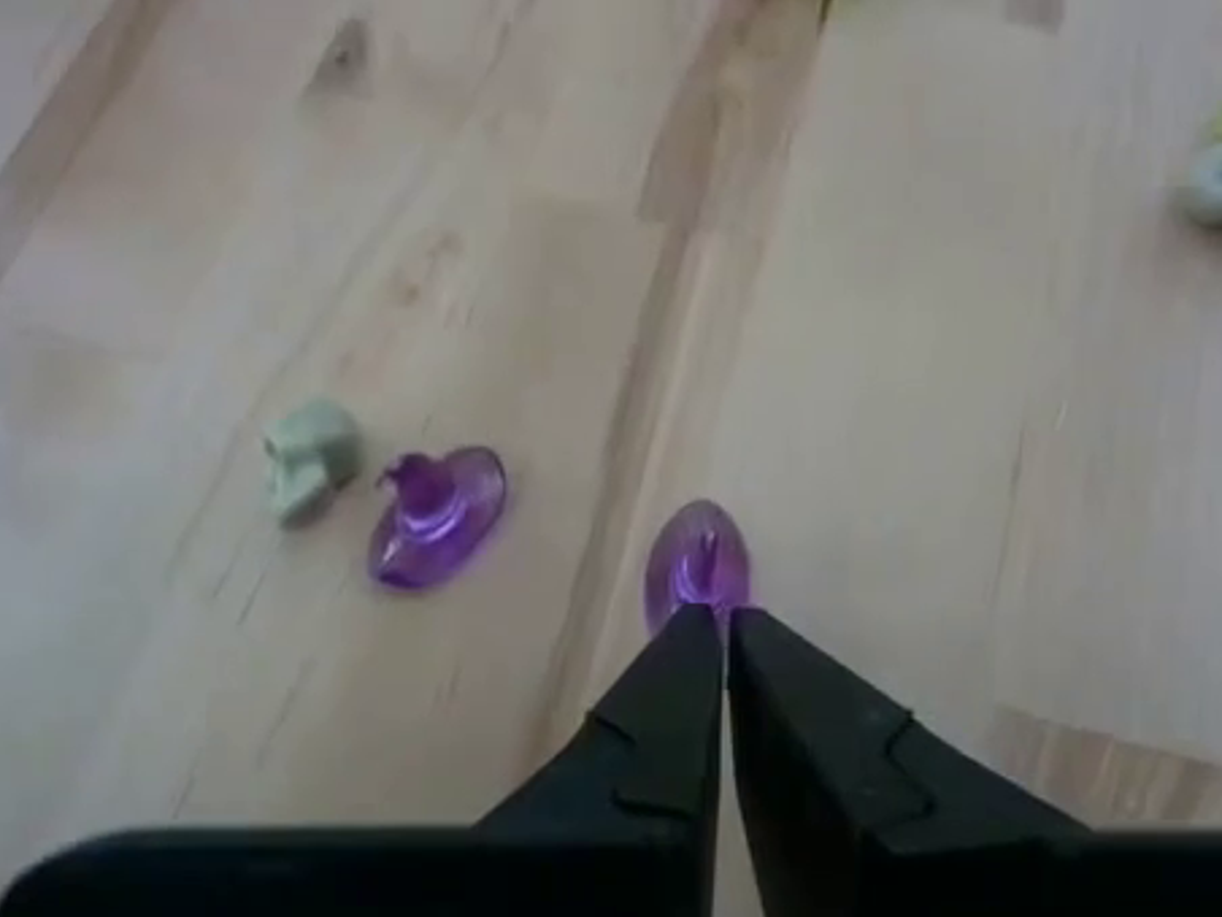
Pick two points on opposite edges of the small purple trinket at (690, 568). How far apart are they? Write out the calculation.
Real size ≈ 1.5 cm
Endpoints: (647, 568), (750, 568)
Size in the image = 750 − 647 = 103 px
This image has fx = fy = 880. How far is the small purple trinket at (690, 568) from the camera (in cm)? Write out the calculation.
Depth = focal length × real size ÷ size in the image = 880 × 1.5 ÷ 103 = 12.8 cm
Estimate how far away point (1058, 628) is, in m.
0.124
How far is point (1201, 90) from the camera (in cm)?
15.9
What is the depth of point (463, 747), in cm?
11.7
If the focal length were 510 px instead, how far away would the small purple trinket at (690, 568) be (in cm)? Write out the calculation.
Depth = focal length × real size ÷ size in the image = 510 × 1.5 ÷ 103 = 7.4 cm
